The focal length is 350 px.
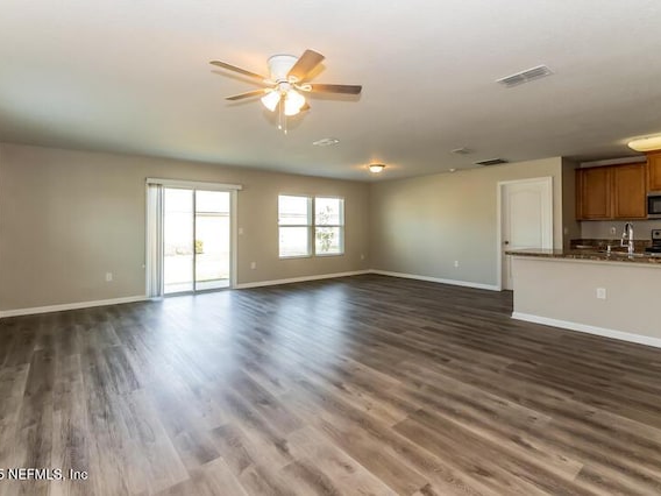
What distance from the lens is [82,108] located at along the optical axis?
3606mm

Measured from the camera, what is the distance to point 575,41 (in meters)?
2.31

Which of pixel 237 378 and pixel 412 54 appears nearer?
pixel 412 54

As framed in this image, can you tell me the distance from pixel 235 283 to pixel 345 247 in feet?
10.2

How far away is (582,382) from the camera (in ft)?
9.38

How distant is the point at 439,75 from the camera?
9.24 feet

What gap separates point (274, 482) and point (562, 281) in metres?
4.23

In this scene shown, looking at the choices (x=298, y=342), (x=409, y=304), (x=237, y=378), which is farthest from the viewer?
(x=409, y=304)

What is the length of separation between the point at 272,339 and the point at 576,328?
365cm

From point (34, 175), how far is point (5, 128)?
1.07 meters

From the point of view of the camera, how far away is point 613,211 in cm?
609

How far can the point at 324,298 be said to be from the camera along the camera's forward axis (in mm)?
6227

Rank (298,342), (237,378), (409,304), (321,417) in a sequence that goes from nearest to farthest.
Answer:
1. (321,417)
2. (237,378)
3. (298,342)
4. (409,304)

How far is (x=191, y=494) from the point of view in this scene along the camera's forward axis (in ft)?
5.48

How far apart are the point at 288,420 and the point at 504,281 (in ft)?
19.5

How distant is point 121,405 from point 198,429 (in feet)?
2.33

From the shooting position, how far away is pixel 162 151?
5673mm

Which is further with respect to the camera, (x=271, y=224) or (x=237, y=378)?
(x=271, y=224)

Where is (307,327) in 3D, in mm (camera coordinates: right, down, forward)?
(-284, 999, 4438)

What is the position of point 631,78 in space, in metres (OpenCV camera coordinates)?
(2.46, -1.39, 2.89)

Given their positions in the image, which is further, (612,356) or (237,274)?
(237,274)

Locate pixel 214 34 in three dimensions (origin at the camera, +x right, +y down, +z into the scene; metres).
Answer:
(-0.73, -1.34, 2.23)

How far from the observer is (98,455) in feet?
6.42
